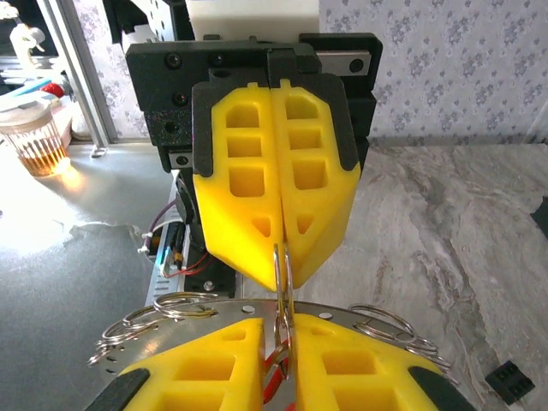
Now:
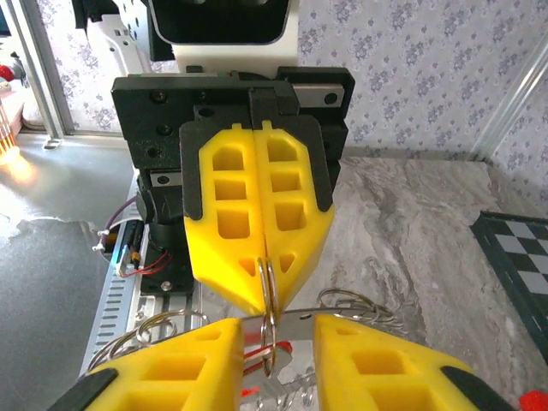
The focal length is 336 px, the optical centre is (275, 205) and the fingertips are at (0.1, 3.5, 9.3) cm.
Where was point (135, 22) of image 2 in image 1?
[161, 26]
